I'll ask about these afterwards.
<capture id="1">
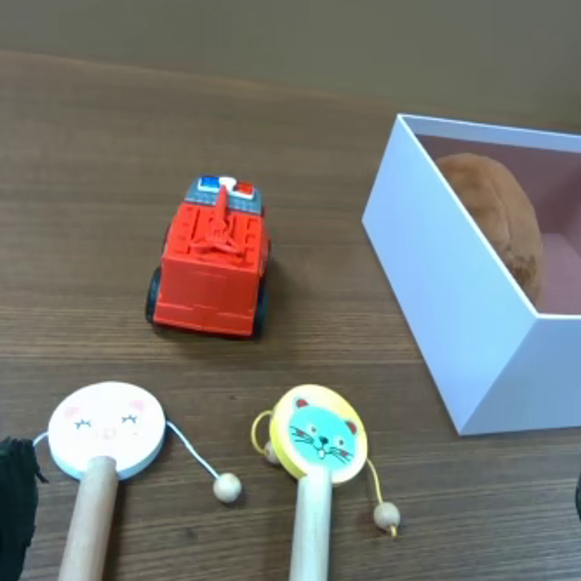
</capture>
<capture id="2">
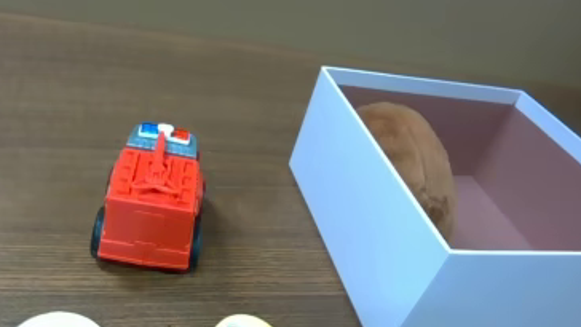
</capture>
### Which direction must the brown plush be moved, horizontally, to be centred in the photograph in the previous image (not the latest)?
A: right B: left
B

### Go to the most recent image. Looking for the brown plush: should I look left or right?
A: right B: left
A

